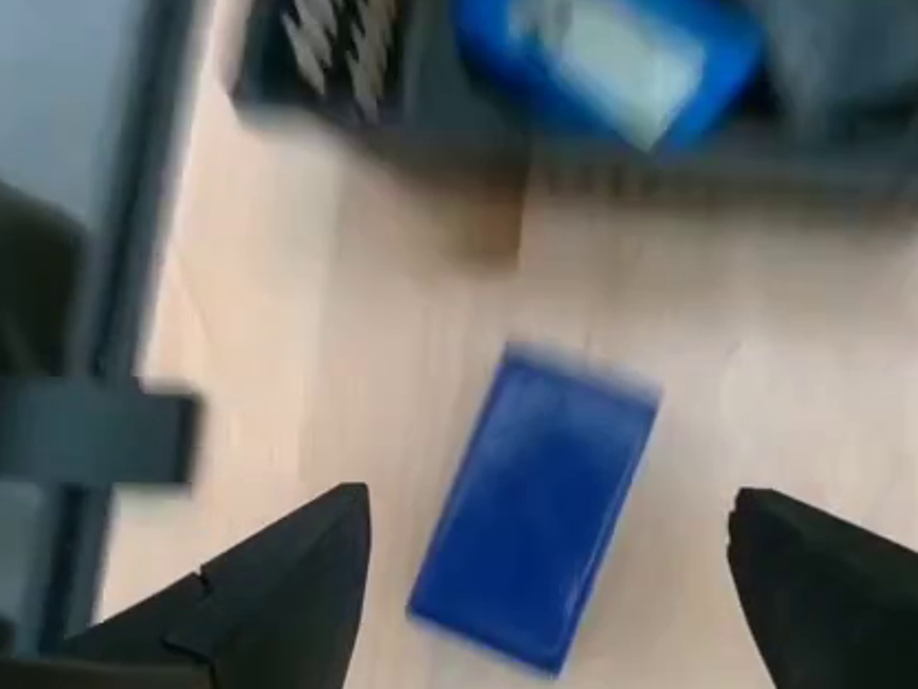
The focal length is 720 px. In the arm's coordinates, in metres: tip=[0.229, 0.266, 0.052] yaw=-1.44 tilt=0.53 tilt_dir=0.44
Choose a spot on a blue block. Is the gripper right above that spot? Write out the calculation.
Blue block: at (536, 538)
Where the gripper would land: (559, 506)
Offset right in the picture ≈ -0.005 m
Offset up in the picture ≈ -0.006 m
Picture right, in the arm's axes = (cos(yaw), sin(yaw)) = (cos(-1.44), sin(-1.44)) = (0.130, -0.991)
Picture up, in the arm's axes = (-sin(yaw), cos(yaw)) = (0.991, 0.130)
Move = offset right × picture right + offset up × picture up = -0.005 × (0.130, -0.991) + (-0.006) × (0.991, 0.130) = (-0.007, 0.004) m
Goal = tip + move = (0.229, 0.266) + (-0.007, 0.004) = (0.222, 0.270) m
Length of the move = √((-0.007)² + 0.004²) = 0.008 m
Lined up (within 0.02 m)? 0.008 < 0.02, so yes
